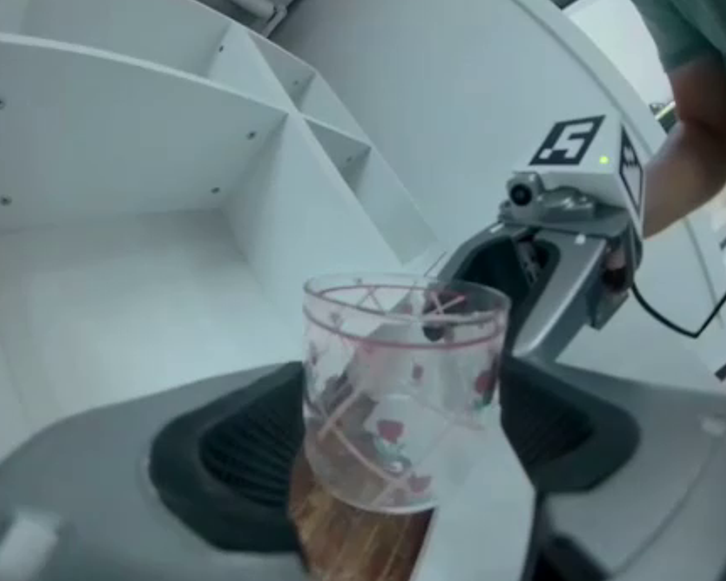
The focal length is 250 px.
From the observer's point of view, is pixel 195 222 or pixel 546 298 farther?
pixel 195 222

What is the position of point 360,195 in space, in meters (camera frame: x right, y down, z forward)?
(-0.010, -0.264, 0.674)

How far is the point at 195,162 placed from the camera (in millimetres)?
350

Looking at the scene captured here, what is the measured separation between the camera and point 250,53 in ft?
1.19

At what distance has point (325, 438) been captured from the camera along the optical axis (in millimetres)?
92

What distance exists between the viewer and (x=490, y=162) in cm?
77.0

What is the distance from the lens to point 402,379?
77 millimetres

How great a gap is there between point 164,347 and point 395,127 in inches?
39.22

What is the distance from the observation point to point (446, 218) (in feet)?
2.92

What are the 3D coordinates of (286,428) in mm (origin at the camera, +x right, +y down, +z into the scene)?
(-28, 50, 88)

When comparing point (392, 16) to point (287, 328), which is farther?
point (392, 16)

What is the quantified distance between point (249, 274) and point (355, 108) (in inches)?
34.29

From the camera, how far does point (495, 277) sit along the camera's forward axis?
19.4cm

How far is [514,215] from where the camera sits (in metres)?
0.17

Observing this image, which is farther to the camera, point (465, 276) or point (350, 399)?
point (465, 276)

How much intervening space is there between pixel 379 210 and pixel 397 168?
37.1 cm

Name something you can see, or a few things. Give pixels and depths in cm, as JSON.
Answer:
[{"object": "cup", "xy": [400, 392], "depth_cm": 7.8}]

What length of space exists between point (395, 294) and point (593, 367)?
1.14 metres
